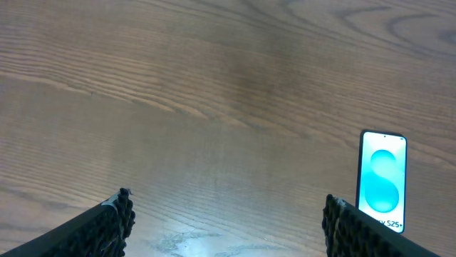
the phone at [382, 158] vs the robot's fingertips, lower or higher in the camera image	higher
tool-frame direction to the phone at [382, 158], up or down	down
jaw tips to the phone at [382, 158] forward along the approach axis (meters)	0.251
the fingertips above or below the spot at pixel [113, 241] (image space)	above
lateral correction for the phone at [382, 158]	right
